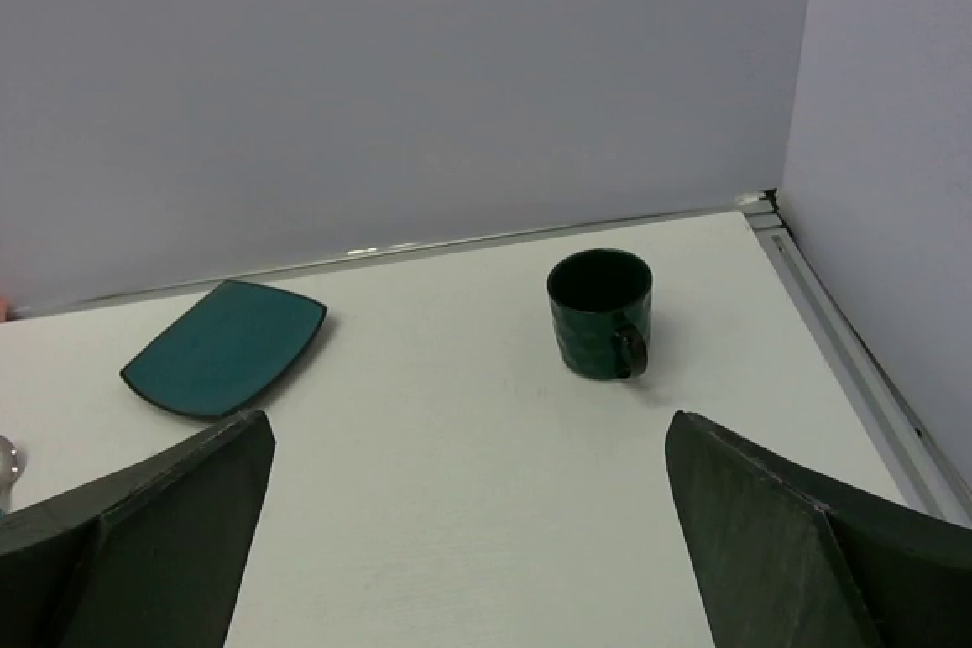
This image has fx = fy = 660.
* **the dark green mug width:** 8 cm.
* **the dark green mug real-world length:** 12 cm.
